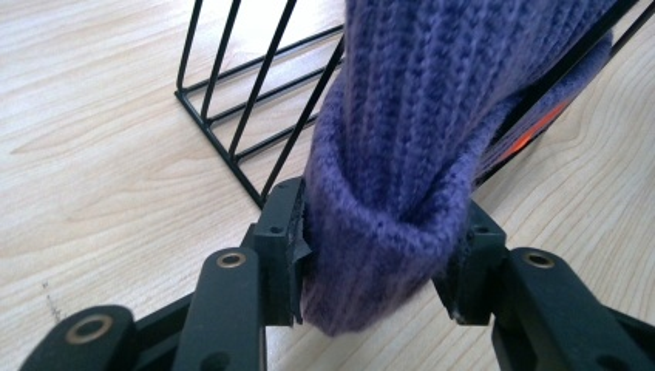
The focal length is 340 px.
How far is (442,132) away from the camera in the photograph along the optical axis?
6.5 cm

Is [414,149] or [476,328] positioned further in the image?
[476,328]

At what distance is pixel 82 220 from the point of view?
16.5 centimetres

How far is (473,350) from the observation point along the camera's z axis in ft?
0.506

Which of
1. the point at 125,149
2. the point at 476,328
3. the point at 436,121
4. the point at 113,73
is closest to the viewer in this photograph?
the point at 436,121

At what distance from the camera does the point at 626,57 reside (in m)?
0.288

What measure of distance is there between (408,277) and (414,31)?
0.153ft

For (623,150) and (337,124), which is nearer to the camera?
(337,124)

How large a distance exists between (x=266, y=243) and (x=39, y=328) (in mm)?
137

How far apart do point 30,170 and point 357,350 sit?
190 mm

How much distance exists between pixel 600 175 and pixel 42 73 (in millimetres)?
361

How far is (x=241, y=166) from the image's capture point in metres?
0.190

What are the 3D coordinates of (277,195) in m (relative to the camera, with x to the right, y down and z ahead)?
(-0.013, 0.003, 0.087)

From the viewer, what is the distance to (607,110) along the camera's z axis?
0.818ft

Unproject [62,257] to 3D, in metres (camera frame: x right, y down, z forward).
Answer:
(-0.124, 0.033, 0.155)

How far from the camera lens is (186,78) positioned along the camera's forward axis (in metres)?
0.220

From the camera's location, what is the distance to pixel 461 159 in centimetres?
6.9

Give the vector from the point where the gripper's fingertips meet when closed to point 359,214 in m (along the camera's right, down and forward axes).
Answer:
(-0.003, -0.002, -0.046)

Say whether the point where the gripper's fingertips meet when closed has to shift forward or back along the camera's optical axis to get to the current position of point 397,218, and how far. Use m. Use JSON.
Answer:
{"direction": "back", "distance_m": 0.044}

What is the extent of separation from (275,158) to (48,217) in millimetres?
116

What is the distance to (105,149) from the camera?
0.186 m

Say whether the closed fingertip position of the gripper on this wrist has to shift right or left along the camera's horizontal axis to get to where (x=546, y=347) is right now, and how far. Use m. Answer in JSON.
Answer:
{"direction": "right", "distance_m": 0.024}

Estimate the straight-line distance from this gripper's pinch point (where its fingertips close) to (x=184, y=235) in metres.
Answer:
0.098

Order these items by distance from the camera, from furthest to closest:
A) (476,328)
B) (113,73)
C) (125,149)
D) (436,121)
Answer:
1. (113,73)
2. (125,149)
3. (476,328)
4. (436,121)

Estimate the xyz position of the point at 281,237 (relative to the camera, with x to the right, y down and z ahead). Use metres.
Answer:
(-0.010, 0.011, 0.070)
